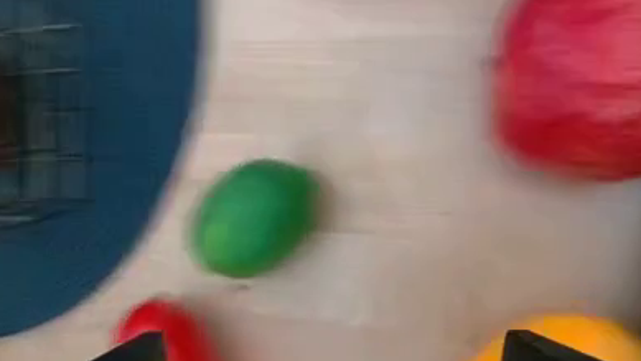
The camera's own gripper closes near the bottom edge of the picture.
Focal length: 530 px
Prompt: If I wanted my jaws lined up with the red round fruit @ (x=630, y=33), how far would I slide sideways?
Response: 91 millimetres right

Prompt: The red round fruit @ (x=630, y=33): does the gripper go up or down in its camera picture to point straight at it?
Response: Up

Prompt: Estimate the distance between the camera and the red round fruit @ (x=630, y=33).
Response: 154 millimetres

